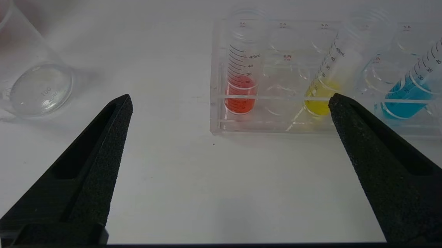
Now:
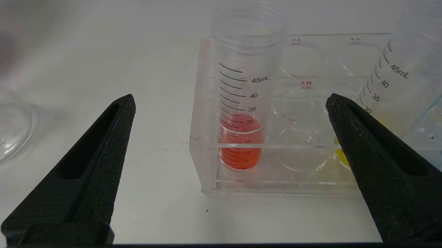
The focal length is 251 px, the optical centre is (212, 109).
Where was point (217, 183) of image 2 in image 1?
[221, 122]
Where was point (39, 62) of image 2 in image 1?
[66, 30]
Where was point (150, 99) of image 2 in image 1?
[166, 63]
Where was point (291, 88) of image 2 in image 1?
[277, 57]
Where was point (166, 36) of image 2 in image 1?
[174, 10]
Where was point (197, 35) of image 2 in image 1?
[201, 10]
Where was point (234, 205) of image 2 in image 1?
[233, 139]
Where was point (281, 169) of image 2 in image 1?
[266, 115]
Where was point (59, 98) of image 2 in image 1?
[89, 61]
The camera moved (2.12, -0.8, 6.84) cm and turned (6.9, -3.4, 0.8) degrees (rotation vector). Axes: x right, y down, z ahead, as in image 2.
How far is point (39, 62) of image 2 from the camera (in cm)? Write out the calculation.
Same point in image 1: (66, 30)
Lens distortion: small
Corrected for the turn = (66, 30) rotated by (-6.9, 3.4, -0.8) degrees = (88, 66)
Disparity in x = 88 - 39 = 49 px
Pixels from centre = 88 - 212 = -124 px
Depth = (focal length * move right - pixels from centre * move ahead) / disparity = (251 * 2.12 - (-124) * 6.84) / 49 = (532.12 - (-848.16)) / 49 = 1380.28 / 49 = 28.2 cm
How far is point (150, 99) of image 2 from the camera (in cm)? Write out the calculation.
Same point in image 1: (166, 63)
Lens distortion: small
Corrected for the turn = (166, 63) rotated by (-6.9, 3.4, -0.8) degrees = (181, 95)
Disparity in x = 181 - 150 = 31 px
Pixels from centre = 181 - 212 = -31 px
Depth = (focal length * move right - pixels from centre * move ahead) / disparity = (251 * 2.12 - (-31) * 6.84) / 31 = (532.12 - (-212.04)) / 31 = 744.16 / 31 = 24.0 cm
